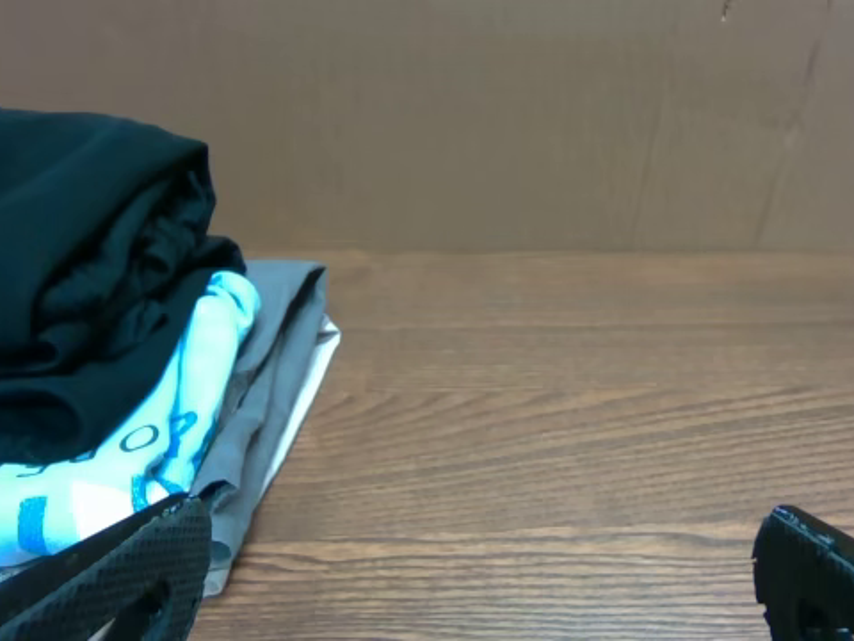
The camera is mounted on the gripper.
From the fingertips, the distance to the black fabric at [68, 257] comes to twenty-four centimetres.
